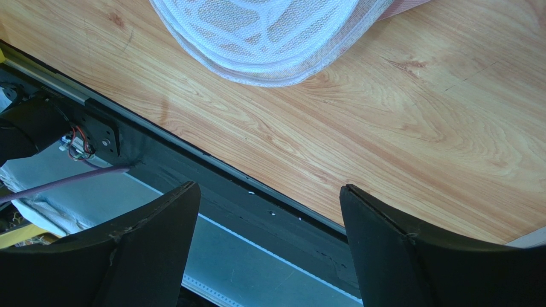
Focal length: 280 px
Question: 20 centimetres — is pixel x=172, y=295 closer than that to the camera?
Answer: yes

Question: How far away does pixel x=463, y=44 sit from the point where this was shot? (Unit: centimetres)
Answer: 17.3 centimetres

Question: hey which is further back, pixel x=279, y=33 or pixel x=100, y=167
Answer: pixel x=100, y=167

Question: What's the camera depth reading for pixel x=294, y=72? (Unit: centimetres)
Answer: 19.5 centimetres

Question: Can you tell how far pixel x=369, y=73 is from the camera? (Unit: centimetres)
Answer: 20.7 centimetres

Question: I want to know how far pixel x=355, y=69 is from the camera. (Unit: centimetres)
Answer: 20.9 centimetres

